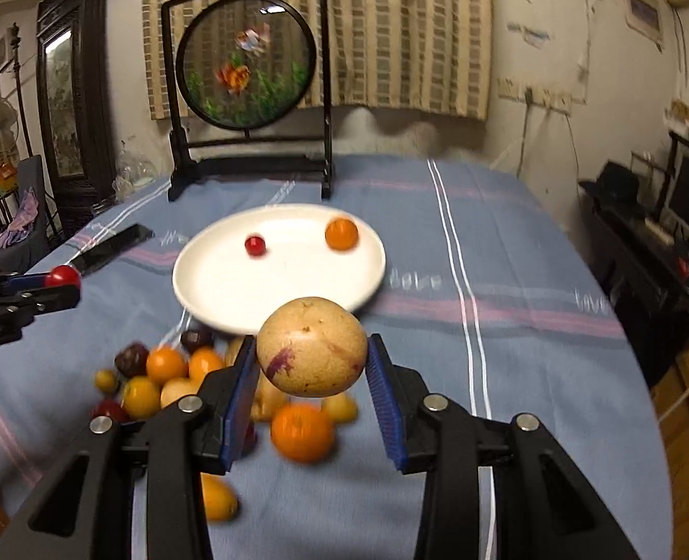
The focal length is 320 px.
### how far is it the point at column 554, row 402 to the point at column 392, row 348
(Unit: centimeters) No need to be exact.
around 17 cm

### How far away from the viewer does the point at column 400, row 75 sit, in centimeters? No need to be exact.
around 94 cm

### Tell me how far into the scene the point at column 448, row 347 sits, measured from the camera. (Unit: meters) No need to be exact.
around 0.29 m

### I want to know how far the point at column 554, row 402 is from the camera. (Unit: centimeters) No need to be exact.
around 23 cm

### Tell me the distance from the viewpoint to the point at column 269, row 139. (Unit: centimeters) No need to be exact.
around 58 cm

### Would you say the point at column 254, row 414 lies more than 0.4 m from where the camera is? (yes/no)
no

